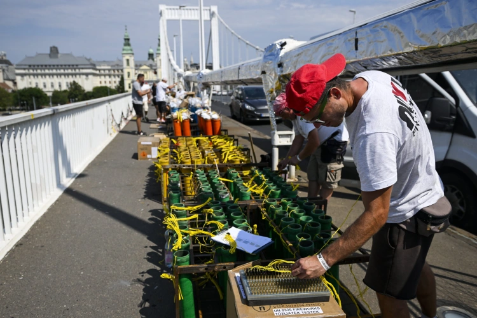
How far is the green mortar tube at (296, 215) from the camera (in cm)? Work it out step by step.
Edge pixels: (304, 210), (294, 221)
Physical span ≈ 11.9 cm
Span in pixels = √((304 - 294)² + (221 - 210)²) = 15 px
Focal length ≈ 350 px
Depth = focal length × physical span / span in pixels = 350 × 11.9 / 15 = 277.7 cm
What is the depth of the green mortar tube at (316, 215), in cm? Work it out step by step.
Edge pixels: (310, 214), (324, 214)
Physical span ≈ 11.0 cm
Span in pixels = 324 - 310 = 14 px
Depth = focal length × physical span / span in pixels = 350 × 11.0 / 14 = 275.0 cm
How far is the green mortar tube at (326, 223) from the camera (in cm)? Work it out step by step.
Edge pixels: (325, 214), (325, 231)
Physical span ≈ 13.2 cm
Span in pixels = 231 - 214 = 17 px
Depth = focal length × physical span / span in pixels = 350 × 13.2 / 17 = 271.8 cm
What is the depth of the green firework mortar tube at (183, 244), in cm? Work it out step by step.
Edge pixels: (172, 244), (190, 243)
Physical span ≈ 12.3 cm
Span in pixels = √((190 - 172)² + (244 - 243)²) = 18 px
Depth = focal length × physical span / span in pixels = 350 × 12.3 / 18 = 239.2 cm
